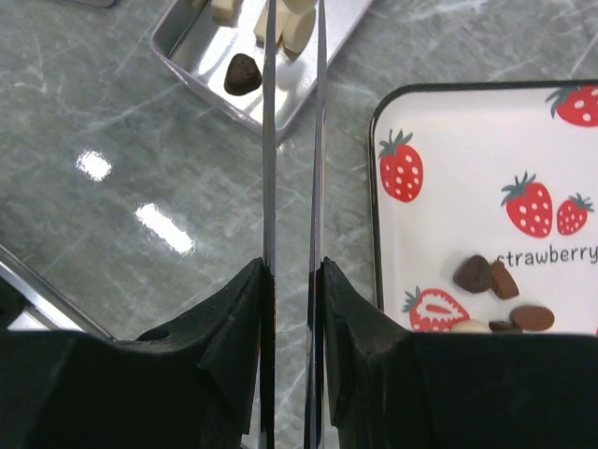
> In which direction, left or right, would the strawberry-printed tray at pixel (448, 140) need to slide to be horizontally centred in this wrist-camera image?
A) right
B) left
B
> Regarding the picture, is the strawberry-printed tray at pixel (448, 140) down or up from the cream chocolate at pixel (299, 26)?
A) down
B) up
A
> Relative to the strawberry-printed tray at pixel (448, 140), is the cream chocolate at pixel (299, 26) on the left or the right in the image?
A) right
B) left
B
